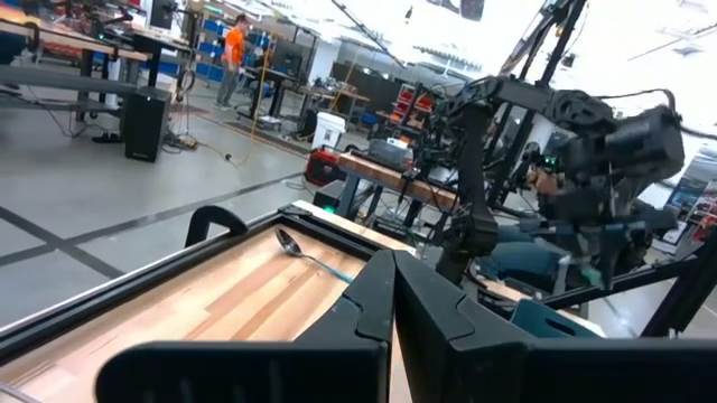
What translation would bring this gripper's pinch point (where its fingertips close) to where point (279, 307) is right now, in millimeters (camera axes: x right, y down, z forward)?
(-124, 125, 398)

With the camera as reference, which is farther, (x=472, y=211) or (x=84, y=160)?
(x=84, y=160)

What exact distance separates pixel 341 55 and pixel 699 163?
15.638 feet

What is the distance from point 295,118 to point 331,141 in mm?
1001

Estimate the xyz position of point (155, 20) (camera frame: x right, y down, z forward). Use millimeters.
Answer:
(-2082, -1861, 3634)

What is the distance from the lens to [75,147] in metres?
3.006

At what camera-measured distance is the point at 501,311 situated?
680 mm

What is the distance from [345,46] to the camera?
5.116 metres

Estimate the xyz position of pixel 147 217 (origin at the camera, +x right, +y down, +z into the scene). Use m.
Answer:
(-1.381, 0.087, 2.331)

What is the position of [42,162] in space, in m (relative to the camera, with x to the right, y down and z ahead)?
(-2.279, -0.297, 2.564)

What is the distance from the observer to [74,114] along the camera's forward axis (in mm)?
3451

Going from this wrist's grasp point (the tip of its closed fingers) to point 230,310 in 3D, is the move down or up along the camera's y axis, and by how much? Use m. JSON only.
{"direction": "down", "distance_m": 0.118}

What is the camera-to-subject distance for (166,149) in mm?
3669

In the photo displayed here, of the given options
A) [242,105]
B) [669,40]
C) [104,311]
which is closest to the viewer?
[104,311]

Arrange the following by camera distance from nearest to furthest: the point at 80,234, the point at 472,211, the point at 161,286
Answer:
the point at 161,286
the point at 472,211
the point at 80,234

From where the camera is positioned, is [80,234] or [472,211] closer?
[472,211]

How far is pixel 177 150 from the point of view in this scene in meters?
3.739

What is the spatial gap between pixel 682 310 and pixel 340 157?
142.4cm

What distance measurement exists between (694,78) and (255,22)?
5464mm

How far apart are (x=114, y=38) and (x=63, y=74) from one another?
2.221 ft

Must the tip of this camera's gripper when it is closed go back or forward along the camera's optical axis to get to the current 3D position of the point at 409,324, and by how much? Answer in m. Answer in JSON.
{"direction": "back", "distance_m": 0.028}

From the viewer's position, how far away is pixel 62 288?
5.054ft

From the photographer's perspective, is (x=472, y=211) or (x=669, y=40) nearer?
(x=472, y=211)

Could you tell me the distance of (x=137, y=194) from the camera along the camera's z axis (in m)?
2.587

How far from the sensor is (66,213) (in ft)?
6.859

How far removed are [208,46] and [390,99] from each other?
8.819 feet

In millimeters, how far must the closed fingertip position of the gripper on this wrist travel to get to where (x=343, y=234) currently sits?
690
